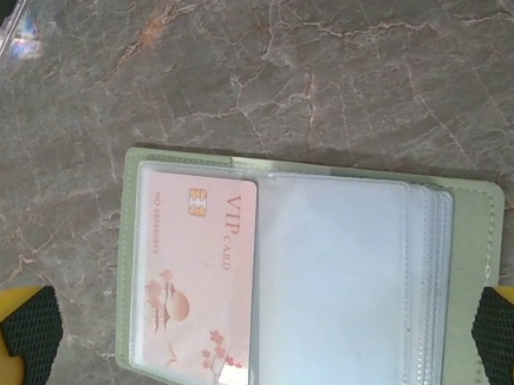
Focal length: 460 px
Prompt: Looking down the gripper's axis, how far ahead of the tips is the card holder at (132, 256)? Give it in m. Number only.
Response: 0.098

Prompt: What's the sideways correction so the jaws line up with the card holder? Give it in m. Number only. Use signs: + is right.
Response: -0.061

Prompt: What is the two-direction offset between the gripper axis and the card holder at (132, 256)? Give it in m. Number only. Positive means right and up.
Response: (-0.061, -0.072)

